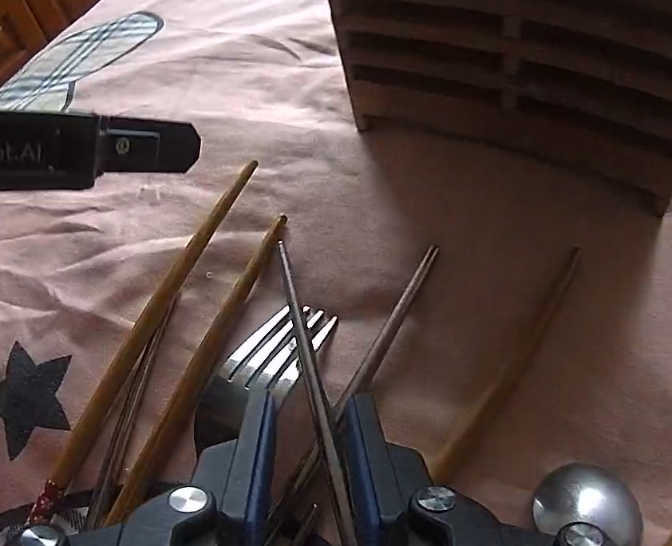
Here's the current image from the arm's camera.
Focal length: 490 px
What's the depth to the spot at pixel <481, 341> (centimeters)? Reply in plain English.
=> Looking through the camera, the spot at pixel <481, 341> is about 14.5 centimeters away.
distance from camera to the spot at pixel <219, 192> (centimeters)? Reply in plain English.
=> From the viewpoint of this photo, the spot at pixel <219, 192> is 20.3 centimeters away.
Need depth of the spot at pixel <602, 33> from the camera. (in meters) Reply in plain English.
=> The camera sees the spot at pixel <602, 33> at a depth of 0.127 meters.
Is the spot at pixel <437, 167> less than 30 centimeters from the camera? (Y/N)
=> Y
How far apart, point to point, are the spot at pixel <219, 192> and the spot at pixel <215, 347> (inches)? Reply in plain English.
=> A string stretched from the spot at pixel <219, 192> to the spot at pixel <215, 347> would measure 3.0 inches.
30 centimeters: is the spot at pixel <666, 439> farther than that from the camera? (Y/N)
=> N
